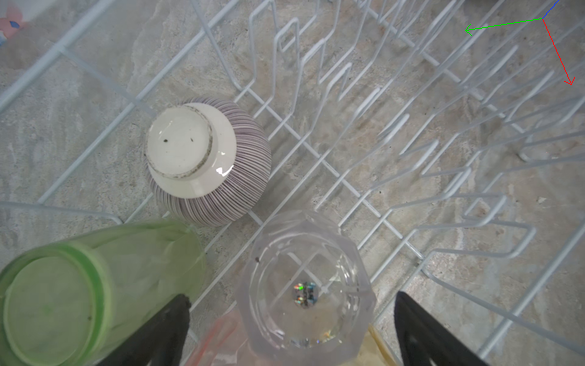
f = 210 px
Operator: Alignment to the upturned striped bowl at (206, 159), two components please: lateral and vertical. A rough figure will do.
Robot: 5 centimetres left, 4 centimetres up.
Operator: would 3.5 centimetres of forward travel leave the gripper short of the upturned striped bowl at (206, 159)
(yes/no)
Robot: Yes.
